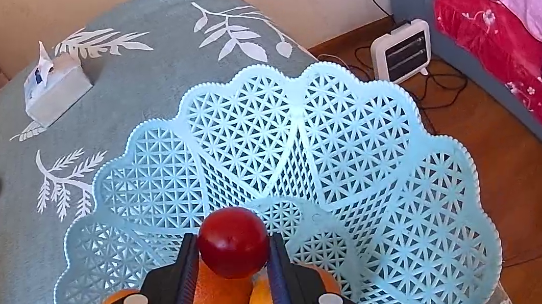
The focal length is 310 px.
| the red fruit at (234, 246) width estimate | 2.7 centimeters. |
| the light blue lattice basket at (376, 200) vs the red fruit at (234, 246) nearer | The red fruit. |
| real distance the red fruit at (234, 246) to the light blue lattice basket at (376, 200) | 8.1 centimeters. |
